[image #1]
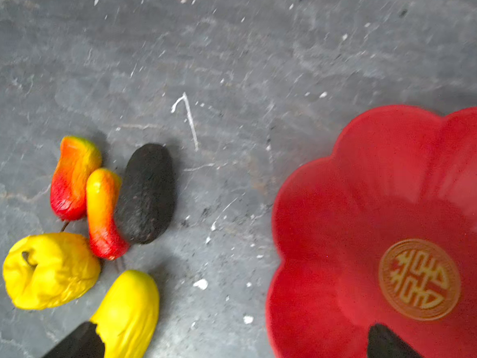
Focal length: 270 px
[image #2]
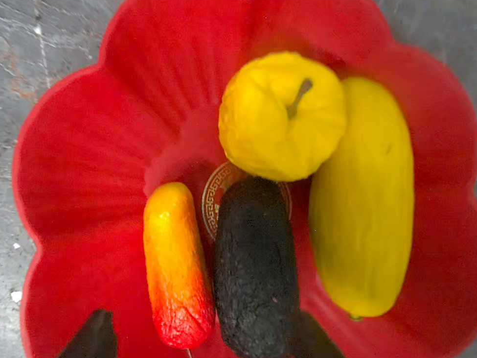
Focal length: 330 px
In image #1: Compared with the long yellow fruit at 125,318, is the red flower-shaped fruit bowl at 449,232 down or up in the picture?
up
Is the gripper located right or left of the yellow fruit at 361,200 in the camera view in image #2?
left
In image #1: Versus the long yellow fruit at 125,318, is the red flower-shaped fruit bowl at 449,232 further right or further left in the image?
right
